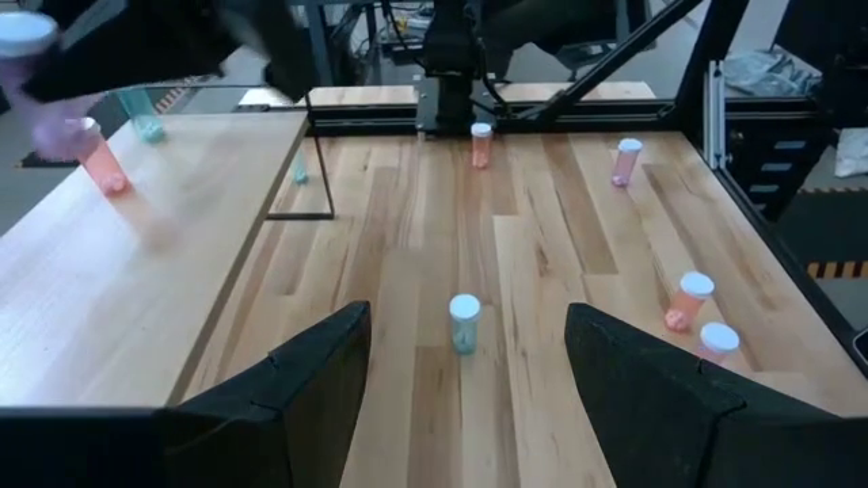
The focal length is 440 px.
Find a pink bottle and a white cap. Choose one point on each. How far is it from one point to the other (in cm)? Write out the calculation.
Pink bottle: pixel (631, 144), depth: about 55.7 cm
White cap: pixel (719, 336), depth: about 34.8 cm
Offset across the image: about 20.4 cm
Depth offset = 55.7 - 34.8 = 20.9 cm
Total distance = sqrt(offset across the image^2 + depth offset^2) = sqrt(20.4^2 + 20.9^2) = 29.2 cm
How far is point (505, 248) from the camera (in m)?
0.510
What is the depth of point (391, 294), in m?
0.467
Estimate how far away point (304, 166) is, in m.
0.628
